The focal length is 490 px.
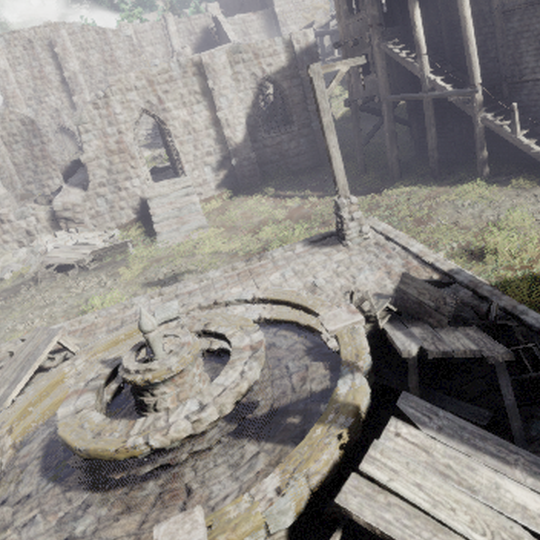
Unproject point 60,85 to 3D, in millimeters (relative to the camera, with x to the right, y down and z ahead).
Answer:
(-17521, -15823, 41976)

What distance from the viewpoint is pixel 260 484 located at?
588 cm

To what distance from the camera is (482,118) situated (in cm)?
1830

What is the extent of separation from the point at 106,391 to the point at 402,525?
5.12 meters

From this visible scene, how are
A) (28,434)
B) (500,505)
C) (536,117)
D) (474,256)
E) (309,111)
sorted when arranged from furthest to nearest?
(309,111) > (536,117) > (474,256) > (28,434) > (500,505)

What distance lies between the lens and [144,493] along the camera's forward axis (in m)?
6.70

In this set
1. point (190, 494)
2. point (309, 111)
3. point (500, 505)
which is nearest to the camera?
point (500, 505)

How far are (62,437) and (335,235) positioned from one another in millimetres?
8876

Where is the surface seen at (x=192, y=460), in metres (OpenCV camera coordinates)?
(-0.96, 2.42, 6.94)

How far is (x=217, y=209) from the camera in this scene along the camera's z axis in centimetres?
2599

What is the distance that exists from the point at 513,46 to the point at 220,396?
18.7 meters

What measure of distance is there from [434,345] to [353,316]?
1.75m

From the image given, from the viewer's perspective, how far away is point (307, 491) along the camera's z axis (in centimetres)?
588

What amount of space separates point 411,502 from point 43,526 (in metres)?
4.48

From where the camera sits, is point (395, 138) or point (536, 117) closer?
point (536, 117)

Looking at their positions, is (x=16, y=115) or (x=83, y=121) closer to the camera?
(x=83, y=121)

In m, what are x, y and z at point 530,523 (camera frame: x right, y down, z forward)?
(2.51, 2.40, 4.81)

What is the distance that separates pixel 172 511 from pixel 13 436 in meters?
3.78

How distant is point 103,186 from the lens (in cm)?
2640

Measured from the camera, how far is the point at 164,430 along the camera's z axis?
6694 mm

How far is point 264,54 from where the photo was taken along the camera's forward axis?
25629 mm

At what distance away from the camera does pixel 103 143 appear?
84.2 ft

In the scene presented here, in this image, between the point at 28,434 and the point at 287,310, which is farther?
the point at 287,310
